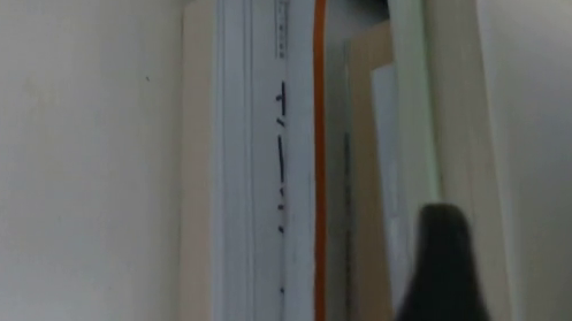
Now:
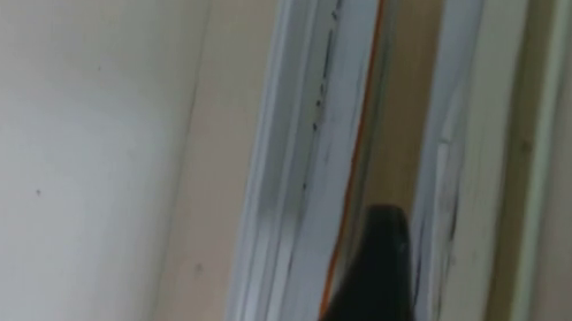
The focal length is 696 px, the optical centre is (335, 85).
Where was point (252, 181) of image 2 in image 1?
[215, 295]
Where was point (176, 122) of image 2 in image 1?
[163, 257]
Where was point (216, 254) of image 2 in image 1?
out of view
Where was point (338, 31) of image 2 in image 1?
[286, 135]
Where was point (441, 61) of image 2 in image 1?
[382, 137]
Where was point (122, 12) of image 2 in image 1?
[78, 168]
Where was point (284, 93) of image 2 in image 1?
[234, 205]
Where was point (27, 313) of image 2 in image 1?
out of view
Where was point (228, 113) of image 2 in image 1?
[201, 236]
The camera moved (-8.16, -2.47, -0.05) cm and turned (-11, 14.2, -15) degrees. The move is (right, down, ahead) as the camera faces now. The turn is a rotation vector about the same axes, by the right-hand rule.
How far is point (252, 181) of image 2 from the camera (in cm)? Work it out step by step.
Match in image 1: (215, 295)
Lens distortion: small
With the camera's turn undone = (215, 295) rotated by (11, -14.2, 15) degrees = (-2, 105)
Shift in x = -2 − 252 = -254 px
Pixels from centre = -2 − 335 = -337 px
Depth = (focal length × move right − pixels from centre × move ahead) ÷ shift = (696 × (-8.16) − (-337) × (-0.05)) ÷ (-254) = (-5679.36 − 16.85) ÷ (-254) = -5696.21 ÷ (-254) = 22.4 cm
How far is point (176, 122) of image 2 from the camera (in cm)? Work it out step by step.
Match in image 1: (163, 257)
Lens distortion: small
With the camera's turn undone = (163, 257) rotated by (11, -14.2, 15) degrees = (-54, 54)
Shift in x = -54 − 176 = -230 px
Pixels from centre = -54 − 335 = -389 px
Depth = (focal length × move right − pixels from centre × move ahead) ÷ shift = (696 × (-8.16) − (-389) × (-0.05)) ÷ (-230) = (-5679.36 − 19.45) ÷ (-230) = -5698.81 ÷ (-230) = 24.8 cm
